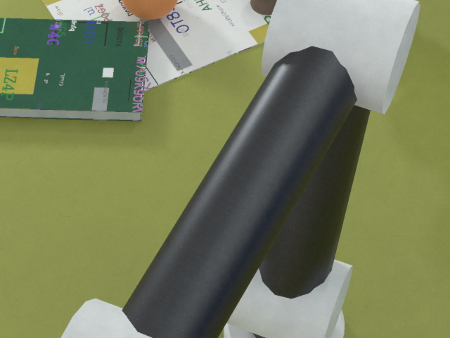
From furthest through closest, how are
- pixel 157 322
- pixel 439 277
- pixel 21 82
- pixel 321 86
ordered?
pixel 21 82 → pixel 439 277 → pixel 321 86 → pixel 157 322

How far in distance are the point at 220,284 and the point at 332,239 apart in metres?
0.238

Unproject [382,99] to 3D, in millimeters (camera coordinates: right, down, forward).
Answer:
(128, -57, 902)

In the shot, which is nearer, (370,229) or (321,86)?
(321,86)

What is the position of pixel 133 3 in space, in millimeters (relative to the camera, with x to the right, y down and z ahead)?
(-119, -215, 1444)

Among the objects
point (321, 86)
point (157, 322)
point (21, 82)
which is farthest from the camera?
point (21, 82)

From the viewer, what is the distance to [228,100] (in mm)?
1411

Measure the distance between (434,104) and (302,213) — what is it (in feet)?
1.493

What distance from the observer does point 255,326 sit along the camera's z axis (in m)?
1.114

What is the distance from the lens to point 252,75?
143.6 centimetres

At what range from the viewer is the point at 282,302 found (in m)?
1.091

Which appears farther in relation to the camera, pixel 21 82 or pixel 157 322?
pixel 21 82

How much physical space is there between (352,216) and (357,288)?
3.83 inches

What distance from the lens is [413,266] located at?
1.269 metres

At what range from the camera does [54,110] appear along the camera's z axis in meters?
1.376

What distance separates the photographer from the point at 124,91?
4.560ft

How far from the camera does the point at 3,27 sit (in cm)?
145.2

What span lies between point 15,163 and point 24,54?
0.160 meters

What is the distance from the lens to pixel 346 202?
1.037 meters

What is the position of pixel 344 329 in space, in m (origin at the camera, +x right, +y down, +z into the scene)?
(0.128, 0.171, 1.185)

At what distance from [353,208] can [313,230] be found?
29.2 cm

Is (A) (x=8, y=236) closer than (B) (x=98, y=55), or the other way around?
(A) (x=8, y=236)

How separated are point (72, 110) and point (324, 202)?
0.471 m
